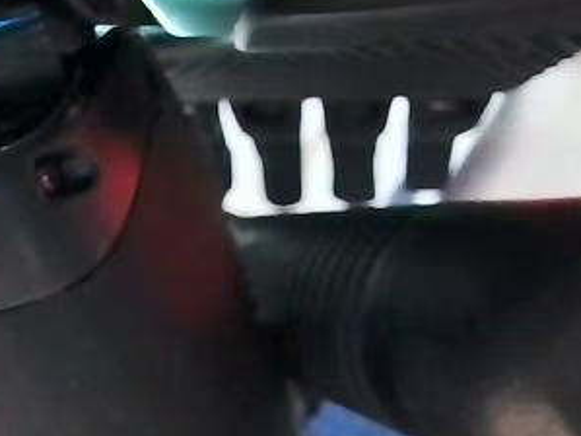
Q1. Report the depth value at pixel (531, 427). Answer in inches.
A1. Around 2.7 in.

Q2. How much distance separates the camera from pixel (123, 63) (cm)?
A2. Pixel (123, 63) sits about 6.4 cm away.

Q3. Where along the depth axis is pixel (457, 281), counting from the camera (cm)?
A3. 7.2 cm or so.

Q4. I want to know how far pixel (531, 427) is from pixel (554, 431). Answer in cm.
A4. The distance is about 0.3 cm.

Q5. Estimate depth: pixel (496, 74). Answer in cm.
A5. I'd say 8.0 cm.

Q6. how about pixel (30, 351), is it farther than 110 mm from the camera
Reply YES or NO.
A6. NO

